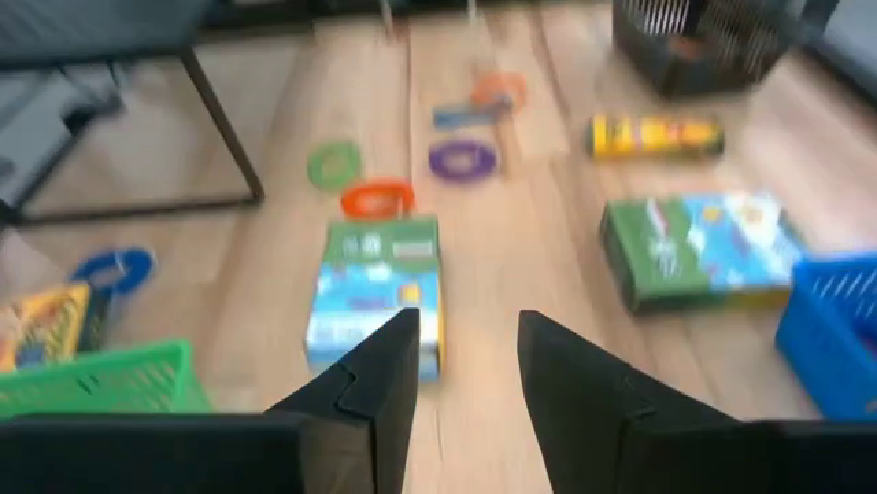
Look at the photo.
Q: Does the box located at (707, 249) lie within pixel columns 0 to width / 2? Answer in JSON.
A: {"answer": "no"}
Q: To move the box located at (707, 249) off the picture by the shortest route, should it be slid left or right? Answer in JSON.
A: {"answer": "right"}
